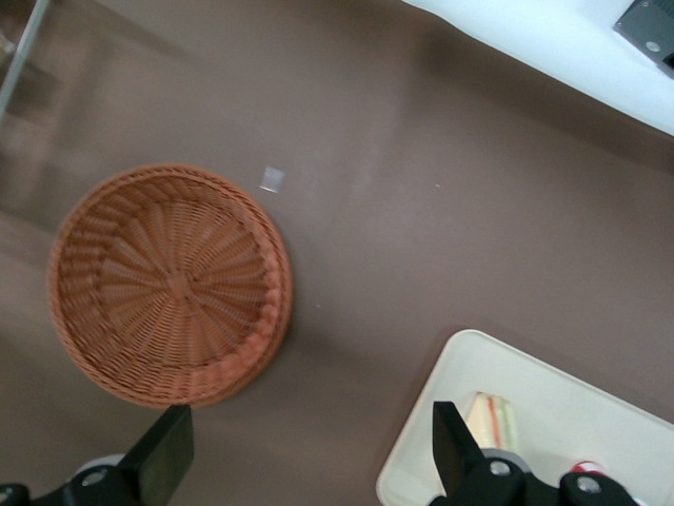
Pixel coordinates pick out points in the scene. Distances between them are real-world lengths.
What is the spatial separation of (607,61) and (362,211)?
356 mm

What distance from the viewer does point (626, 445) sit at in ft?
1.79

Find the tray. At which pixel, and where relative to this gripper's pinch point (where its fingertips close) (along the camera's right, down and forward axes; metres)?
(548,401), offset (0.290, 0.137, 0.379)

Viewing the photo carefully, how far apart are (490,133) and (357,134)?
0.17m

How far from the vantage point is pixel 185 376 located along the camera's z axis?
1.696 feet

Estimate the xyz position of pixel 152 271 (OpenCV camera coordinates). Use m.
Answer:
(-0.246, 0.016, 0.532)

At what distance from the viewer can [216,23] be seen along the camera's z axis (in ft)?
1.73

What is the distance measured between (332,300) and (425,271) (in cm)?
12.9

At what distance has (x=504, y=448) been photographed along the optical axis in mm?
544

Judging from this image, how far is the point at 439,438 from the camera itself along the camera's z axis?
0.441 ft

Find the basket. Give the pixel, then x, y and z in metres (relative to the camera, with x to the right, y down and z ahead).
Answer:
(169, 285), at (-0.224, 0.034, 0.532)

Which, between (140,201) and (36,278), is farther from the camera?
(36,278)

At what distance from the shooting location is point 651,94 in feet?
1.68

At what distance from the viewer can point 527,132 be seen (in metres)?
0.53

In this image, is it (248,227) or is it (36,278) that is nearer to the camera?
(248,227)

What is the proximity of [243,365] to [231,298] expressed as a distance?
0.09m

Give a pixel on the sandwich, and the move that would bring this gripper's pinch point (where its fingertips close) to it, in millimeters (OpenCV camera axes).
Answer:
(492, 416), offset (215, 158, 380)

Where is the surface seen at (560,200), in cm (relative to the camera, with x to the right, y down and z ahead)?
(28.9, -7.6, 53.3)

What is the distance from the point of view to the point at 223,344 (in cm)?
52.7
